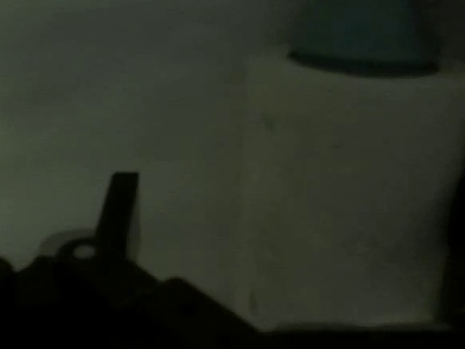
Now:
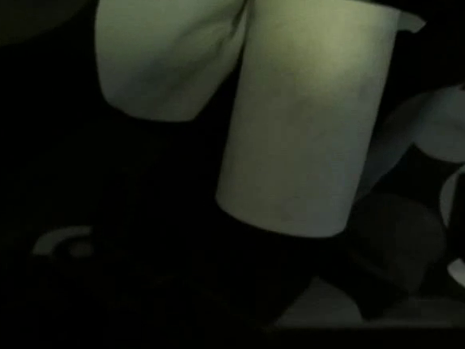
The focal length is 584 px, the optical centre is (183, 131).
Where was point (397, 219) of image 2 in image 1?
out of view
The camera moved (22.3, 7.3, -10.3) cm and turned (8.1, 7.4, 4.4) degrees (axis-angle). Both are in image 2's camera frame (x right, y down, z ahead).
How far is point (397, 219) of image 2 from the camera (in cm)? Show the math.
In image 1: out of view, so can't triangulate
Depth: about 35.0 cm
